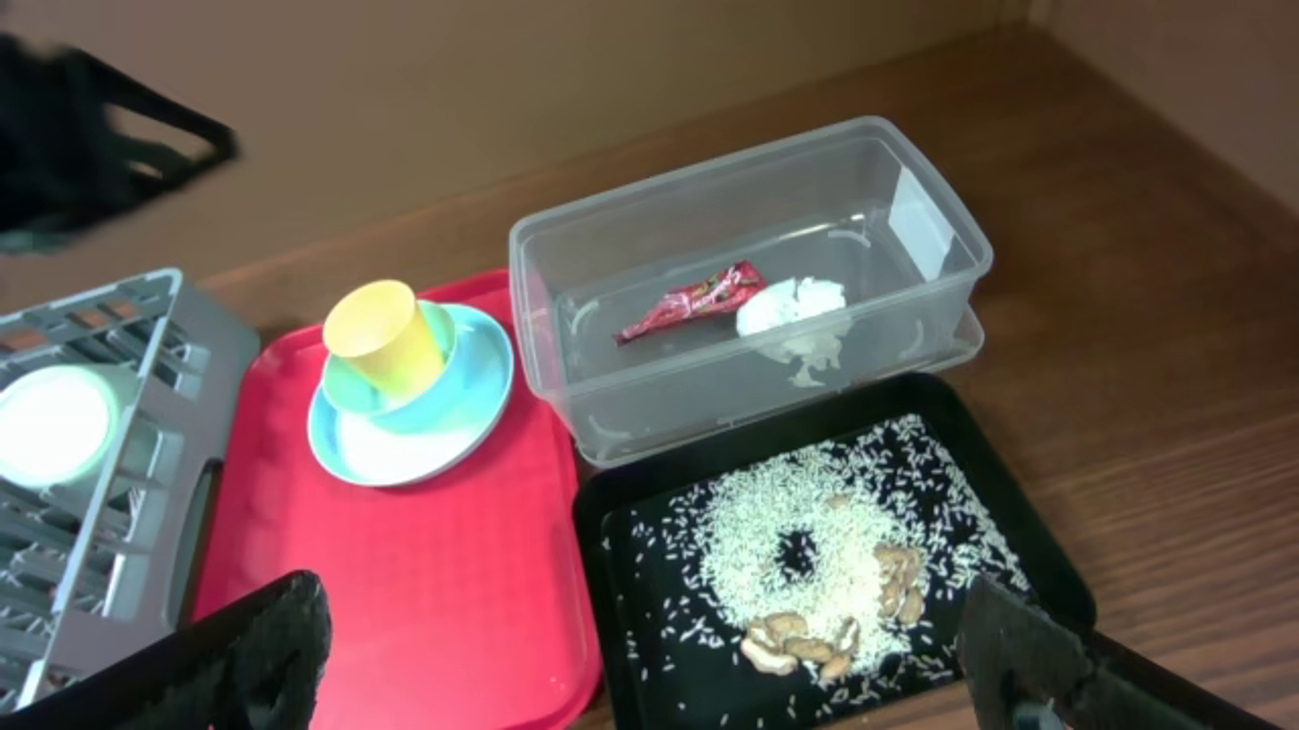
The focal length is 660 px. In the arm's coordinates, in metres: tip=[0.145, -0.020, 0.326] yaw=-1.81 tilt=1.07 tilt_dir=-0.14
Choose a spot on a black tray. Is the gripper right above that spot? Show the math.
Black tray: at (727, 690)
Spot straight below the gripper: below the image
Gap right in the image ≈ -0.010 m
Gap up in the image ≈ 0.048 m
Image right, in the arm's axes = (cos(yaw), sin(yaw)) = (cos(-1.81), sin(-1.81)) = (-0.237, -0.972)
Image up, in the arm's axes = (-sin(yaw), cos(yaw)) = (0.972, -0.237)
Move = gap right × image right + gap up × image up = -0.010 × (-0.237, -0.972) + 0.048 × (0.972, -0.237) = (0.049, -0.002) m
New position = tip + move = (0.145, -0.020) + (0.049, -0.002) = (0.194, -0.022) m
Distance to move = √(0.049² + (-0.002)²) = 0.049 m
Lined up (within 0.02 m)? 0.049 ≥ 0.02, so no
